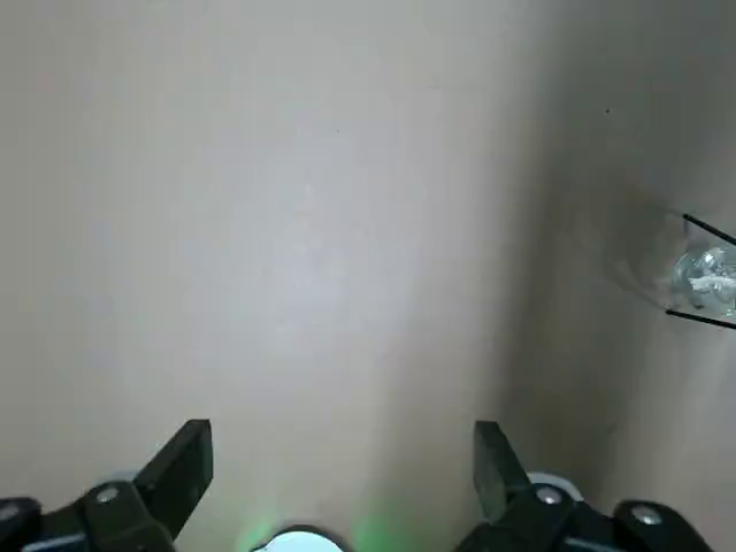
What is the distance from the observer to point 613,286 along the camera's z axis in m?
0.534

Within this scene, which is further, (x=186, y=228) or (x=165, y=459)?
(x=186, y=228)

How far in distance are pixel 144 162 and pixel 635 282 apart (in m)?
0.623

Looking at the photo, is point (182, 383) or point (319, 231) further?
point (182, 383)

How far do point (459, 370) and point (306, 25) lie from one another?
45.5 cm

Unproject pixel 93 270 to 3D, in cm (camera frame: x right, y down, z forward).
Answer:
(-38.2, -1.6, 61.2)

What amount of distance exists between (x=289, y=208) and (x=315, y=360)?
20.6 centimetres

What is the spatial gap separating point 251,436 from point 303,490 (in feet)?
0.378

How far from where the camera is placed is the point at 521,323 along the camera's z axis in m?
0.560

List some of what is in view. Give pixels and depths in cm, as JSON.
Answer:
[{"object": "table", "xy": [312, 206], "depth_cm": 55.2}]

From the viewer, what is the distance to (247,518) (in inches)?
27.43

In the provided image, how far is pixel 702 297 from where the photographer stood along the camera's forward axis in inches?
20.65

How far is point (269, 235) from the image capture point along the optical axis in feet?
1.864

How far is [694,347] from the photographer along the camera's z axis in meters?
0.542

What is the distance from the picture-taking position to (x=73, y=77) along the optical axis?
0.545 meters

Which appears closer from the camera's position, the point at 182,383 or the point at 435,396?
the point at 435,396

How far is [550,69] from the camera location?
1.578 ft

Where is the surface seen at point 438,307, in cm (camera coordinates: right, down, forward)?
(8.7, 3.2, 56.6)
